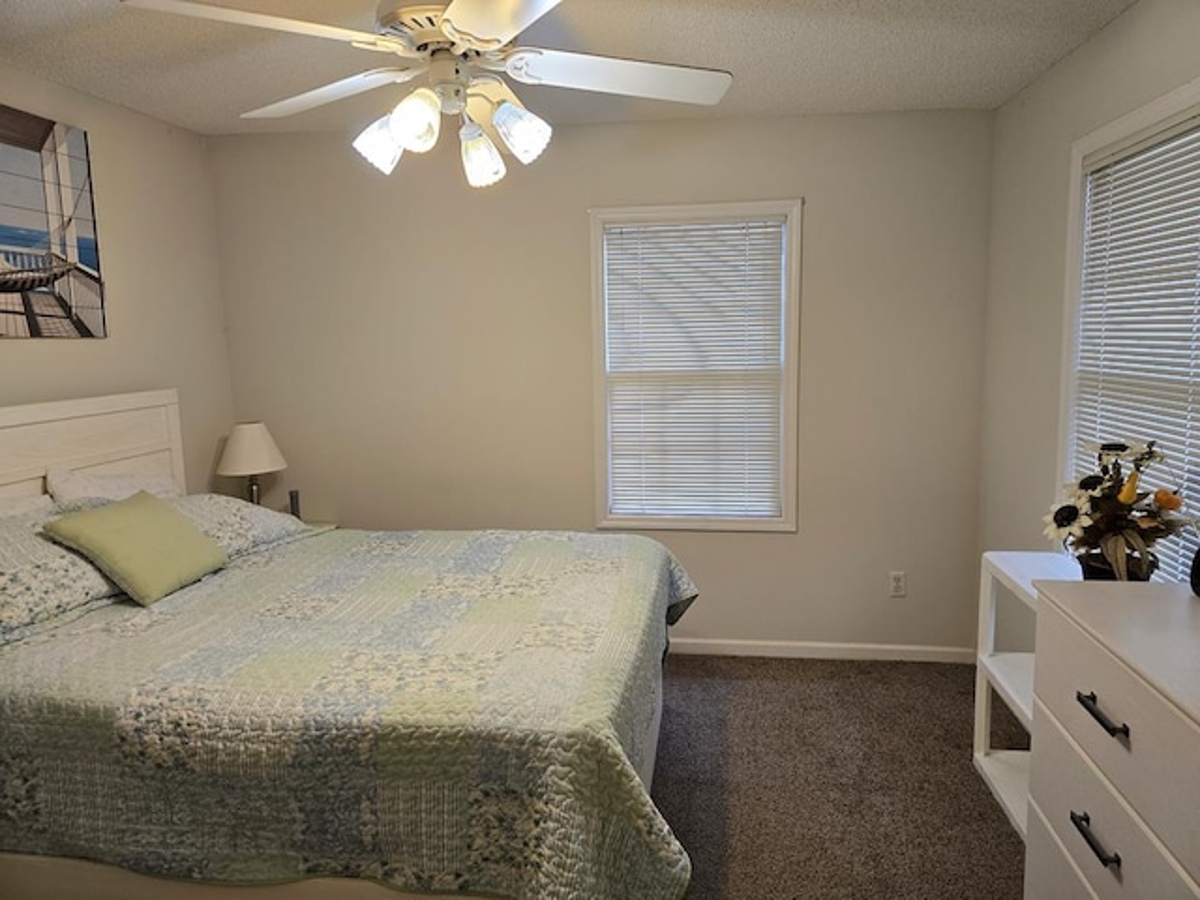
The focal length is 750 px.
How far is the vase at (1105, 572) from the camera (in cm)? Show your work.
Opposite edges: (1079, 565), (1157, 567)
Real span: about 20.1 cm
Span in pixels = sqrt((1157 - 1079)^2 + (567 - 565)^2) = 78 px
Distance = focal length * real span / span in pixels = 750 * 20.1 / 78 = 193.3 cm
